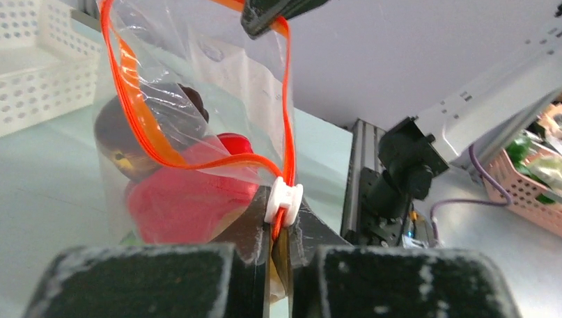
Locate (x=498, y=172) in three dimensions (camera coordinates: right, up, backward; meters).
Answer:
(0.477, -0.029, -0.645)

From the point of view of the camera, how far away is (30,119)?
0.373 metres

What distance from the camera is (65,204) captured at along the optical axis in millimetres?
317

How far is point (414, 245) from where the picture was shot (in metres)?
0.448

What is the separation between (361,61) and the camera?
0.670 metres

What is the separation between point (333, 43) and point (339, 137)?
0.213m

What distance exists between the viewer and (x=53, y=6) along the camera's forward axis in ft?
1.632

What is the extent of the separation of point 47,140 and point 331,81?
1.815 ft

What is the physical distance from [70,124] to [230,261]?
47.1 cm

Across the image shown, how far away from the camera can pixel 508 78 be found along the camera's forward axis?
0.338 metres

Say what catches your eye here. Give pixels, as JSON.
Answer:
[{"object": "zipper", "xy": [289, 153]}]

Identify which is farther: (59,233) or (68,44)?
(68,44)

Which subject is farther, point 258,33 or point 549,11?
point 549,11

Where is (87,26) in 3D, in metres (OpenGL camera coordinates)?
(-0.320, 0.220, -0.493)

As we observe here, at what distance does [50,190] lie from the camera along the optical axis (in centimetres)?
32.4

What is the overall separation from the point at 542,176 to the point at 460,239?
289mm

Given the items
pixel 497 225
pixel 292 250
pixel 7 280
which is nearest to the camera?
pixel 292 250

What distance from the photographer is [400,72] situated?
0.662 meters
